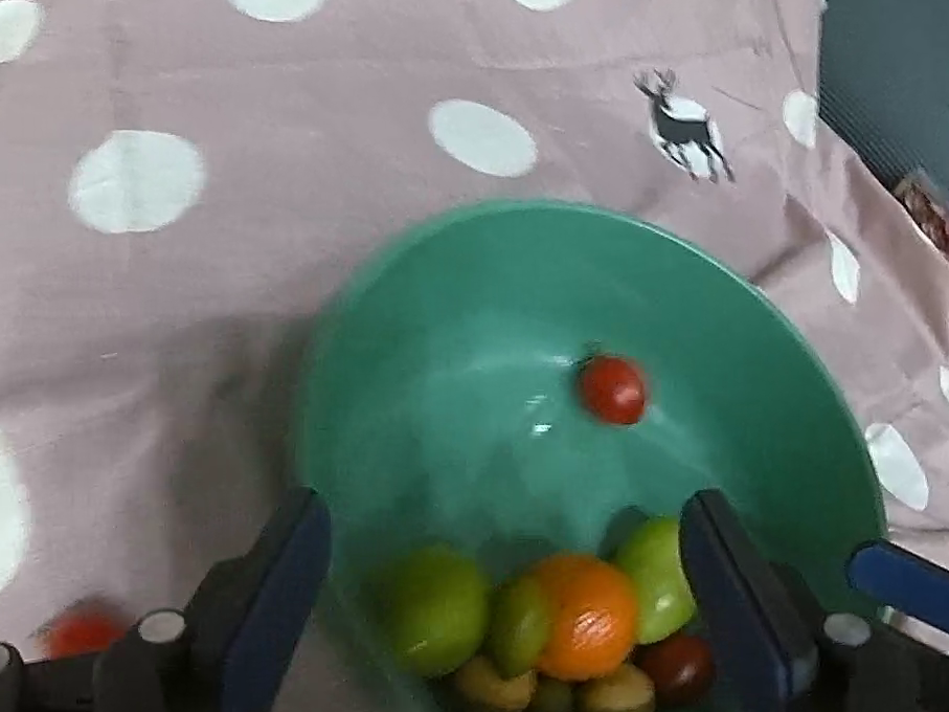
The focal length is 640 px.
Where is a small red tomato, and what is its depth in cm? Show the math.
Position in the image: (612, 386)
Edges: (574, 382), (649, 397)
Apparent size = √((649 - 574)² + (397 - 382)²) = 76 px
True size ≈ 3.2 cm
Distance from the camera = focal length × true size / apparent size = 640 × 3.2 / 76 = 26.9 cm
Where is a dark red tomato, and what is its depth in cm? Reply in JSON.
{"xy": [676, 665], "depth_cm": 20.1}
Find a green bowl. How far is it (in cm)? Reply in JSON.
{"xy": [815, 386], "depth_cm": 24.0}
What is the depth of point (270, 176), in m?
0.294
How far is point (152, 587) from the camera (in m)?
0.163
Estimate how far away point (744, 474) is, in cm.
26.9
